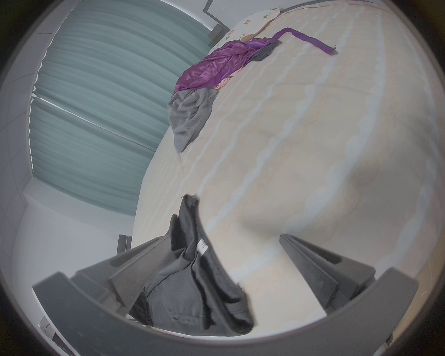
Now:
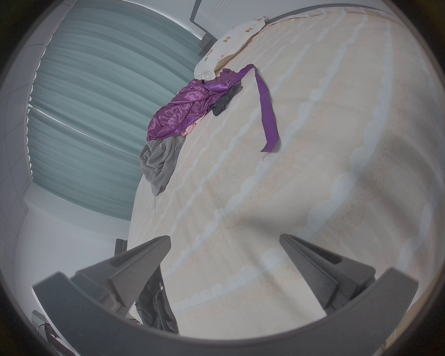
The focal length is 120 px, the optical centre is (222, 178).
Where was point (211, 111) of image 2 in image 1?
[250, 62]
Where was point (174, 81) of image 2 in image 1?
[185, 69]
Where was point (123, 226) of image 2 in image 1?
[127, 221]
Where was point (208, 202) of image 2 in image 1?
[287, 92]
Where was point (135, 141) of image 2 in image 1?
[143, 128]
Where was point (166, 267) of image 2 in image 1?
[218, 205]
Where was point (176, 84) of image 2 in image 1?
hidden
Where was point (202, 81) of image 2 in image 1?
[240, 41]
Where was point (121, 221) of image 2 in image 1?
[125, 216]
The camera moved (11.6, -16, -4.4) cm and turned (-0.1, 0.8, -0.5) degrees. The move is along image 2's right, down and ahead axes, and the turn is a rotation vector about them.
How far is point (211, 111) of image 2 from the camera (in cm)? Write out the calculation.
Same point in image 1: (250, 62)
Lens distortion: too large to triangulate
Estimated depth ≈ 31.6 cm
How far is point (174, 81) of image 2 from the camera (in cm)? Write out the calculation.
Same point in image 1: (185, 69)
Lens distortion: too large to triangulate
Estimated depth ≈ 109.6 cm
